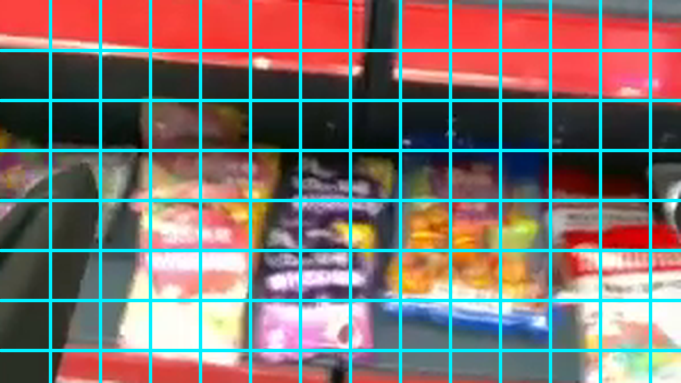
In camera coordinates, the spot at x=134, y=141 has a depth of 879 mm.
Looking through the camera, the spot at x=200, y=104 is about 836 mm away.
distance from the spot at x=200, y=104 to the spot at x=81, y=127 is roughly 153 mm
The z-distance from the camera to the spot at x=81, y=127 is 872 mm.
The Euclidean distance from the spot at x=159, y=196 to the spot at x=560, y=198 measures 435 mm.
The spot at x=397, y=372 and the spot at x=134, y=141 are 420 mm apart.
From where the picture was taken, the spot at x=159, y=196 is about 766 mm away.
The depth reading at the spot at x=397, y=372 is 689 mm.
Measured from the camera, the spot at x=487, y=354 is 705 mm away.
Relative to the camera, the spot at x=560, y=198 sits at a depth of 826 mm.
